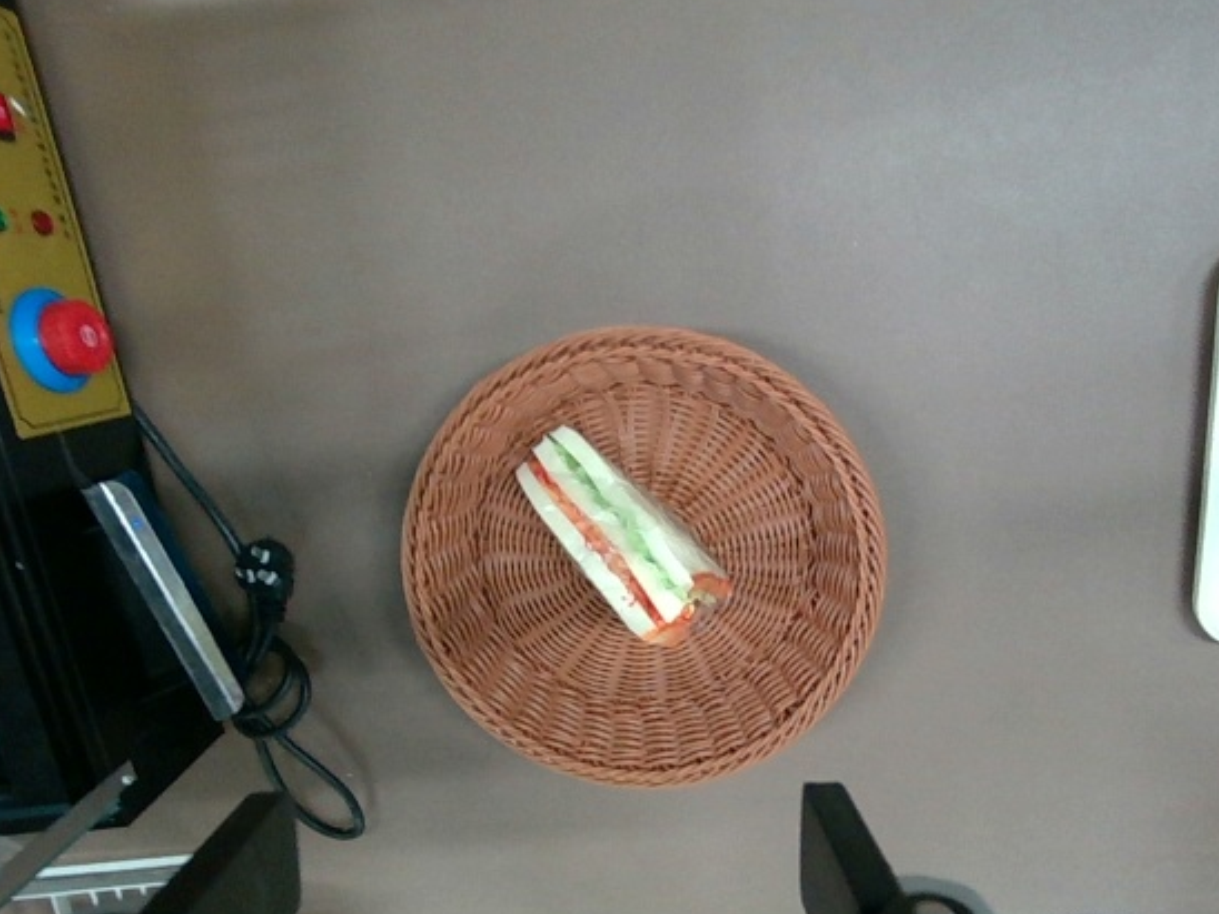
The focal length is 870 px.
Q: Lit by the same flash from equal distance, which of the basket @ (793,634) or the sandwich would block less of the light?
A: The sandwich
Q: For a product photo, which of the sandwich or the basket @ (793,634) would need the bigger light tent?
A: The basket
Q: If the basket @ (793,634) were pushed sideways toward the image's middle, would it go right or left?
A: Left
